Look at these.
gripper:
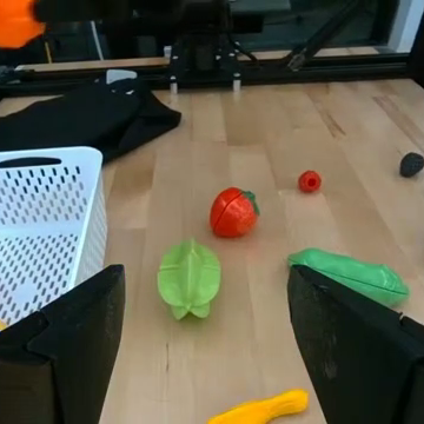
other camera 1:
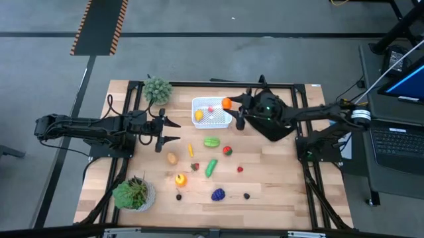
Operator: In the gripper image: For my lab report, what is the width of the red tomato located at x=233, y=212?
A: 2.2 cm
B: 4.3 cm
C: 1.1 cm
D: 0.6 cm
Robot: B
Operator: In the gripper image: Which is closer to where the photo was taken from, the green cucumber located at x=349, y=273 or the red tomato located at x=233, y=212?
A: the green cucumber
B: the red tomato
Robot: A
